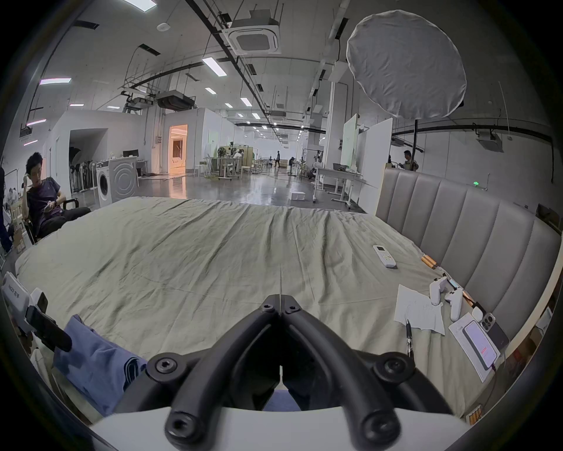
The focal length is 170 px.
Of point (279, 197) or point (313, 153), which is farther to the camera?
point (313, 153)

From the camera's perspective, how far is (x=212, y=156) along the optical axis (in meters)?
6.67

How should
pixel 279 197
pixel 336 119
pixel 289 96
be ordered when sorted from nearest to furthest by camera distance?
pixel 279 197 → pixel 336 119 → pixel 289 96

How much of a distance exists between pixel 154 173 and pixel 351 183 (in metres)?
7.61

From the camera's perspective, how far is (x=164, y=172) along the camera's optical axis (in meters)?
6.12

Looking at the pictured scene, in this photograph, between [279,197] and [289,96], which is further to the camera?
[289,96]

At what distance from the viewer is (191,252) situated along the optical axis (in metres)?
0.46

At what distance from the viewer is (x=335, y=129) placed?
5026 millimetres

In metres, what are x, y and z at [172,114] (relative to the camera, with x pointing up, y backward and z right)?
(4.925, -5.277, -4.849)

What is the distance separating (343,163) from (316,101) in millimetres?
4153

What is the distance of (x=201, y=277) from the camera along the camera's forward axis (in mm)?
370

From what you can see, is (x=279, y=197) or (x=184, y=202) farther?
(x=279, y=197)

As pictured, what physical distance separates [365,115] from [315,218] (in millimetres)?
6739

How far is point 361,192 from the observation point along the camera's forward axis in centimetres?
324.2

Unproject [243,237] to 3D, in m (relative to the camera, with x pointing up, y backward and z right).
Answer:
(-0.044, -0.591, -0.139)

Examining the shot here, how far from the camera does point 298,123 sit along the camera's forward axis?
6891 millimetres

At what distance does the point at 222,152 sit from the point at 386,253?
657.2cm

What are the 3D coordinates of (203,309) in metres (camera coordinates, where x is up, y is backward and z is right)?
(-0.168, -0.284, -0.158)

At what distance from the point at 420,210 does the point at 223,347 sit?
0.91 metres

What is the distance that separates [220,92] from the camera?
5577 millimetres

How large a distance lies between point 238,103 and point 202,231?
26.830 feet

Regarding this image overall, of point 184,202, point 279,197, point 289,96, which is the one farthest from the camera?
point 289,96

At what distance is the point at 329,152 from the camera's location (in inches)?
208.92
